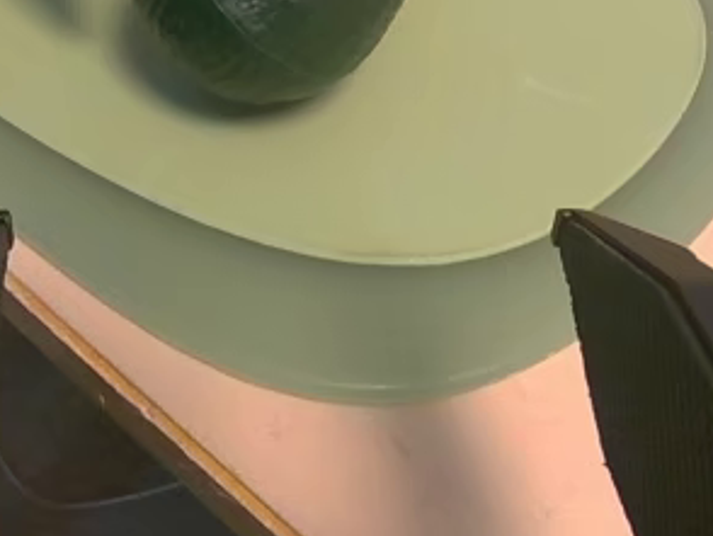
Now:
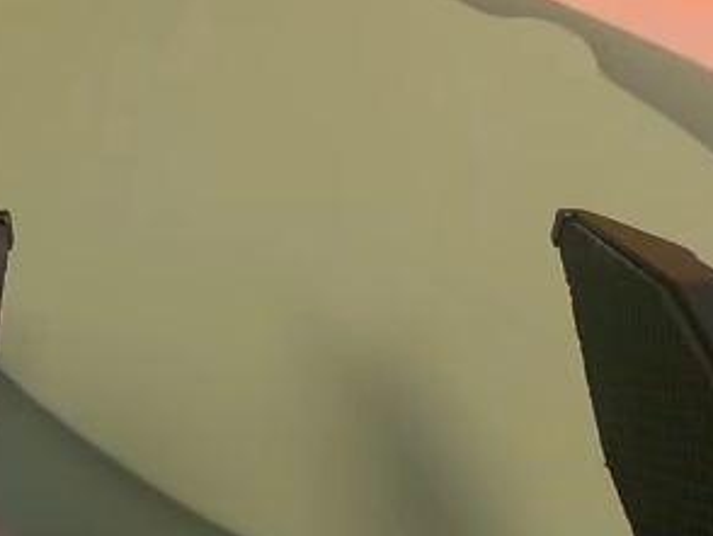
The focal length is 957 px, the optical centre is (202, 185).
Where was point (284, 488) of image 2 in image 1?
[244, 200]
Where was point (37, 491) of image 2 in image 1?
[34, 211]
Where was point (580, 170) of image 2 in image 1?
out of view
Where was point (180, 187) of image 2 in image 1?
out of view
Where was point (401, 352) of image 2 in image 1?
[346, 97]
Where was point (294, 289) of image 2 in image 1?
hidden
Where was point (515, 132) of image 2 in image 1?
out of view
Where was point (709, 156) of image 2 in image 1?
out of view
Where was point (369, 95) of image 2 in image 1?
out of view
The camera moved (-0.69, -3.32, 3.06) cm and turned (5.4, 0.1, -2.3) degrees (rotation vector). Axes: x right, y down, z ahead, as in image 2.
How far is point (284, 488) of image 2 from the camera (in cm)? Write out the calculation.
Same point in image 1: (244, 200)
Lens distortion: small
With the camera's turn undone = (244, 200) rotated by (-5.4, -0.1, 2.3) degrees = (240, 292)
Parallax in y = 292 - 488 = -196 px
Pixels from centre = 292 - 185 = 107 px
Depth = (focal length * move down - pixels from centre * move ahead) / parallax = (957 * (-3.32) - 107 * 3.06) / (-196) = (-3177.24 - 327.42) / (-196) = -3504.66 / (-196) = 17.9 cm
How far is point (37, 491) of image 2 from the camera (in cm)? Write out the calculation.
Same point in image 1: (34, 211)
Lens distortion: small
With the camera's turn undone = (34, 211) rotated by (-5.4, -0.1, 2.3) degrees = (28, 295)
Parallax in y = 295 - 491 = -196 px
Pixels from centre = 295 - 185 = 110 px
Depth = (focal length * move down - pixels from centre * move ahead) / parallax = (957 * (-3.32) - 110 * 3.06) / (-196) = (-3177.24 - 336.6) / (-196) = -3513.84 / (-196) = 17.9 cm
